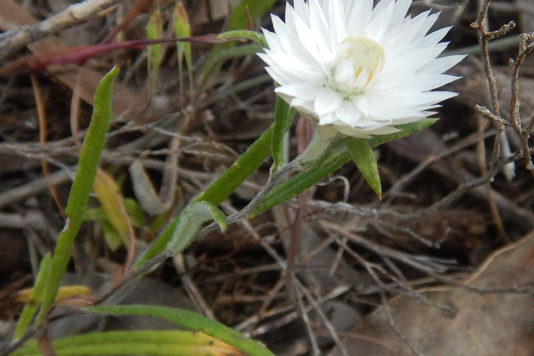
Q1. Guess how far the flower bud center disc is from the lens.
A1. 11.2 centimetres

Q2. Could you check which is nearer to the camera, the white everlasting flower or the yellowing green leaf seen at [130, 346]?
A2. the white everlasting flower

